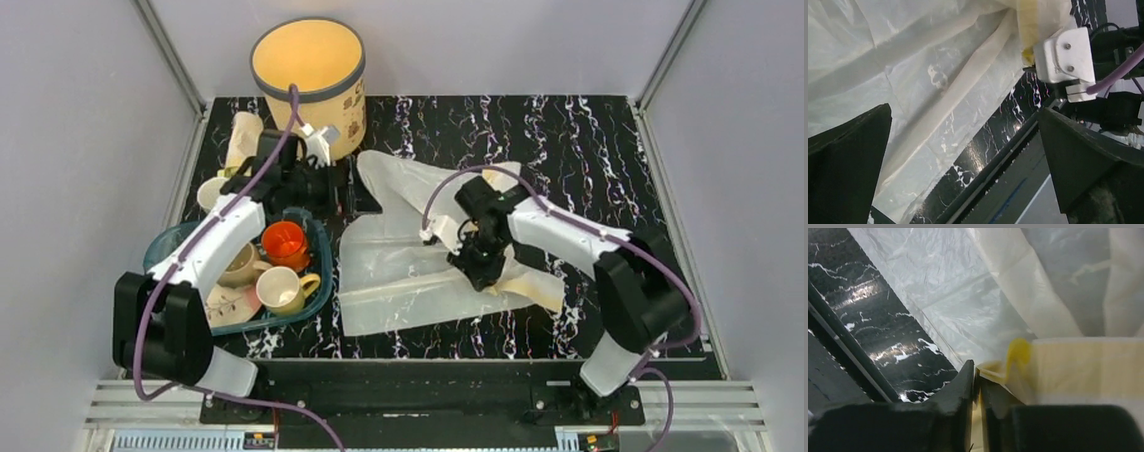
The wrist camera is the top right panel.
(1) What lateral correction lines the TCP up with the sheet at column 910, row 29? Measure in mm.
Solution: Left by 70 mm.
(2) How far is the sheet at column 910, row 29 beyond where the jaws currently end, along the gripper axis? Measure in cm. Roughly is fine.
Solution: 16 cm.
